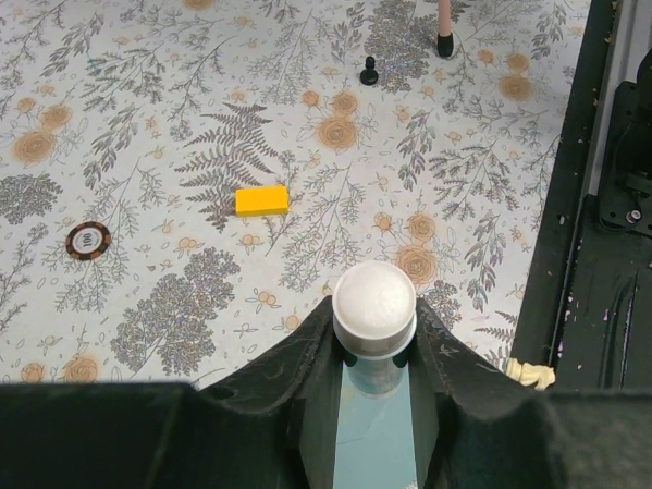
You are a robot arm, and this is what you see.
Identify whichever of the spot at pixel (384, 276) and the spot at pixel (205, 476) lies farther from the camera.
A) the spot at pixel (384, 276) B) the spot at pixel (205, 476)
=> A
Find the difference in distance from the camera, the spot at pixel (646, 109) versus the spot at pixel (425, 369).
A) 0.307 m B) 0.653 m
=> A
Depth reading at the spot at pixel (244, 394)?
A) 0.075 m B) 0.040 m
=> A
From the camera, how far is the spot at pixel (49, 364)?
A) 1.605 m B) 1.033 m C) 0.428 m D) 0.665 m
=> C
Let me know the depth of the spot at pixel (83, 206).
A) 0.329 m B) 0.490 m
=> B
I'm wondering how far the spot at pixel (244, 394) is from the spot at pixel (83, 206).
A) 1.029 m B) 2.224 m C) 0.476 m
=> C
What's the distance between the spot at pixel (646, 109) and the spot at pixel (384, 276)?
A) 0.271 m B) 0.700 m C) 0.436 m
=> C
